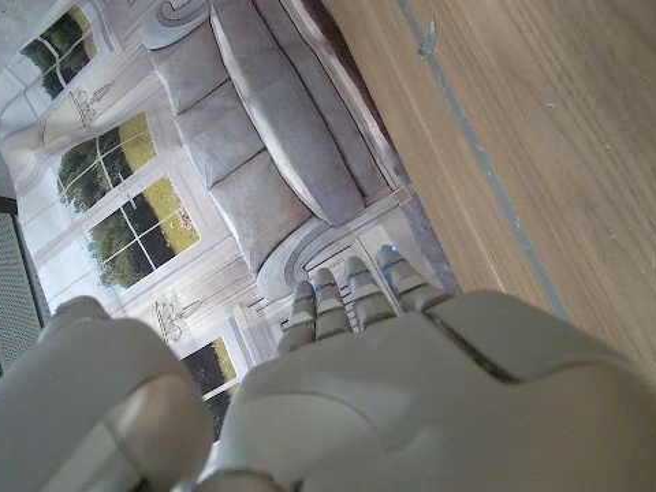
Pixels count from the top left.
(1) Depth check: which is nearer the camera, point (545, 152) or point (160, 133)?
Solution: point (545, 152)
(2) Compute the depth of point (70, 257) in camera coordinates. In cm, please.
Solution: approximately 63cm
(3) Say the depth of point (353, 228). In cm, please.
Solution: approximately 59cm
(4) whats closer to the camera point (93, 85) or point (394, 238)
Solution: point (394, 238)
(5) What's the straight distance from point (70, 257) over to point (160, 133)? In cm, please.
Solution: approximately 34cm
